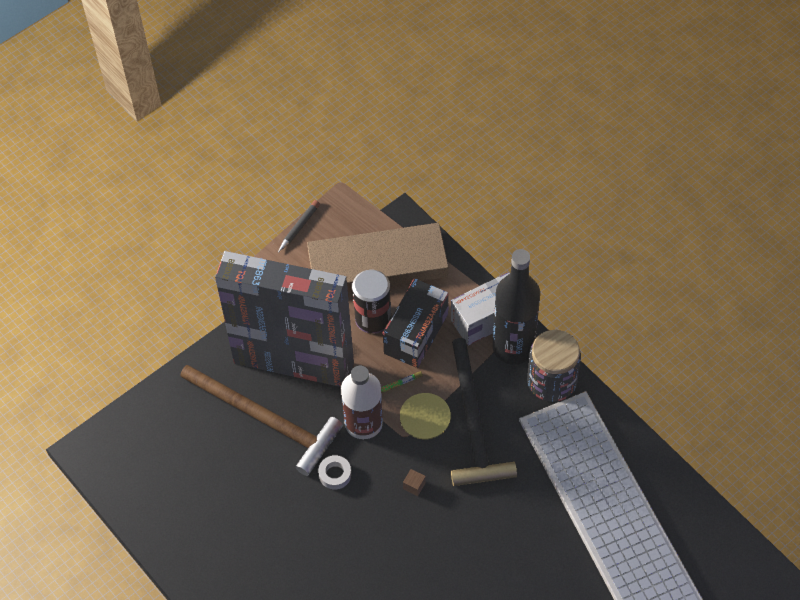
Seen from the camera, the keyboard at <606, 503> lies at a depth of 2.8 m.
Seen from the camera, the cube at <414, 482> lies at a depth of 2.8 m.
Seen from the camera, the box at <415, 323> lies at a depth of 2.9 m.
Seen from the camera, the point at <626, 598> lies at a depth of 2.7 m.
